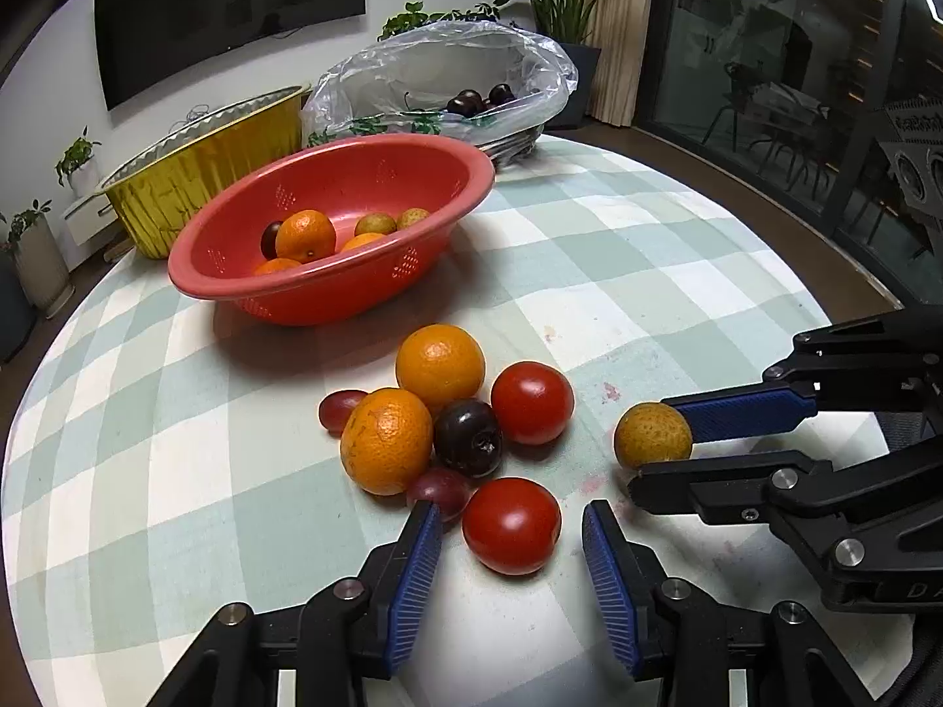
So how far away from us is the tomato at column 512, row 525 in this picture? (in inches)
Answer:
Estimated at 4.6 in.
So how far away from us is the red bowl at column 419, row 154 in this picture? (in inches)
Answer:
Estimated at 9.4 in.
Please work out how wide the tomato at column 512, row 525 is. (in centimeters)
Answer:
About 3.1 cm, judging by the image.
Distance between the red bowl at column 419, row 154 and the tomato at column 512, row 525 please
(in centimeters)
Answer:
Best guess: 25.4 cm.
